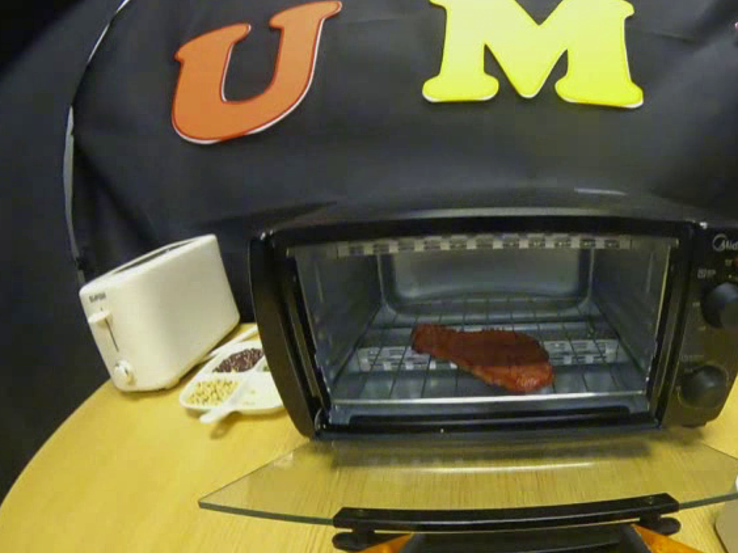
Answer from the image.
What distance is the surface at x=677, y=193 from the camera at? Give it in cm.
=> 50.7 cm
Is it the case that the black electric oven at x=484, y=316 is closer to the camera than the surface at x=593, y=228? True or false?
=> false
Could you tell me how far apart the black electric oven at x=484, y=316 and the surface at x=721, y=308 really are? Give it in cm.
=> 26.0 cm
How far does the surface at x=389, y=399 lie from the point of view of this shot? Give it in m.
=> 0.301 m
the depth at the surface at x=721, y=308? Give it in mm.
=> 185 mm
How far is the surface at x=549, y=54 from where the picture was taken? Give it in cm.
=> 52.5 cm
